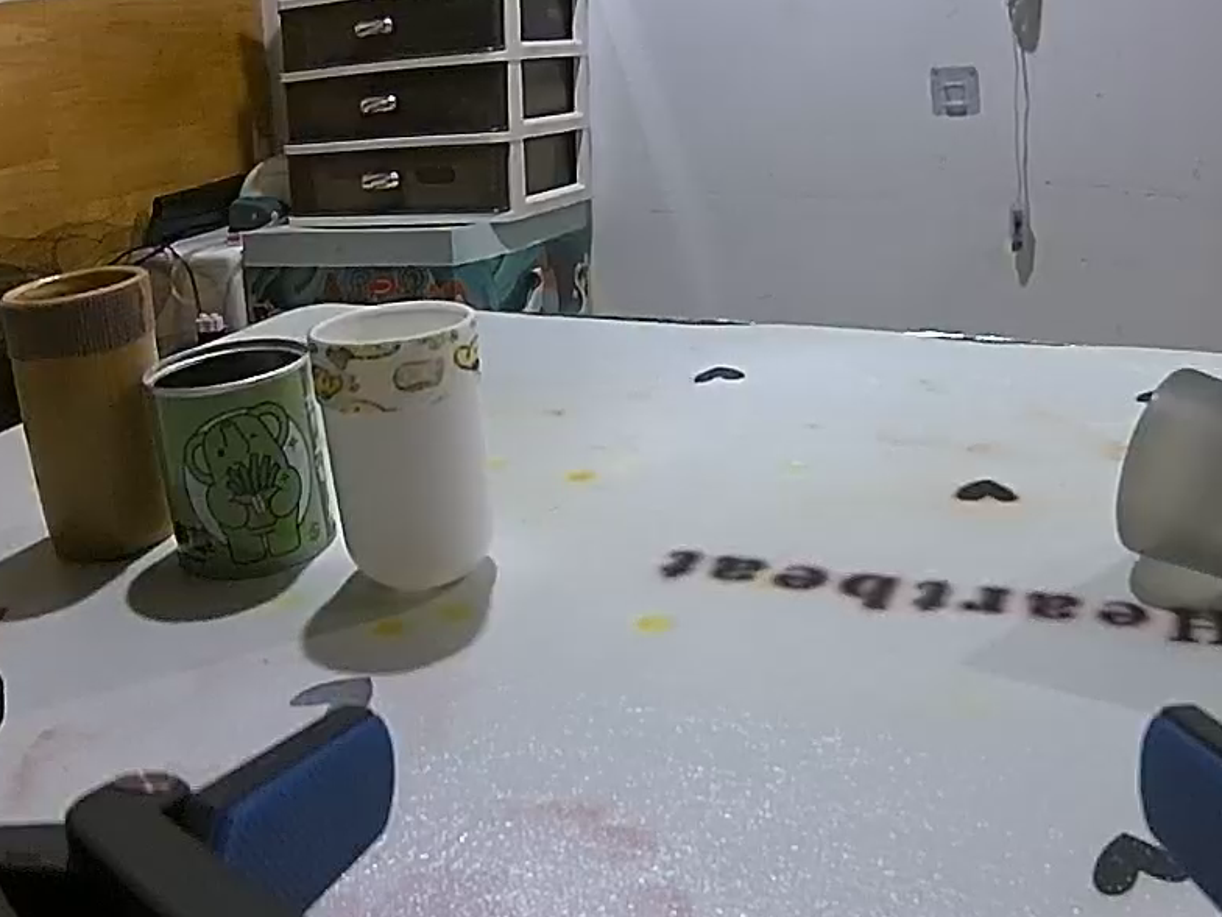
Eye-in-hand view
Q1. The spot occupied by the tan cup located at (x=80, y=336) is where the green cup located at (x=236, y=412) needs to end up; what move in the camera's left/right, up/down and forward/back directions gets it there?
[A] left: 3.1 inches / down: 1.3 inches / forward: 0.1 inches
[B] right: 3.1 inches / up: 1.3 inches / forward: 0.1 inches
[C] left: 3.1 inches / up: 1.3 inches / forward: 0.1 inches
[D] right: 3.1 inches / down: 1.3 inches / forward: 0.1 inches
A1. [C]

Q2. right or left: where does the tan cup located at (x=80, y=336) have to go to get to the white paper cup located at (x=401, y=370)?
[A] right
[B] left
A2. [A]

